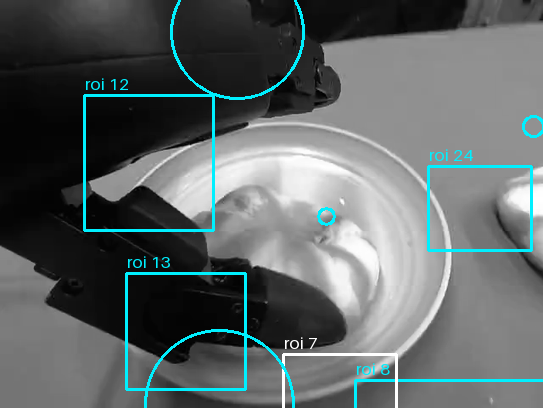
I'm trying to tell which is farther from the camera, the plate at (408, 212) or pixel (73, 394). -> The plate at (408, 212) lies farther out.
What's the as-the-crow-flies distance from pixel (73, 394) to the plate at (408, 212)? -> Somewhere around 212 mm.
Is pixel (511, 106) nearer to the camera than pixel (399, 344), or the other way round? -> Pixel (399, 344) is in front.
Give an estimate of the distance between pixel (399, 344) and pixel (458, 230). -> About 112 mm, straight-line.
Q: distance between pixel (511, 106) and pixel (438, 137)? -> 106 mm
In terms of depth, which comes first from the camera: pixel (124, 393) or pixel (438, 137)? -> It's pixel (124, 393).
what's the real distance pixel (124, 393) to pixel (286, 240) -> Roughly 108 mm.
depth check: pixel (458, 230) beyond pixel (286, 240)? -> yes
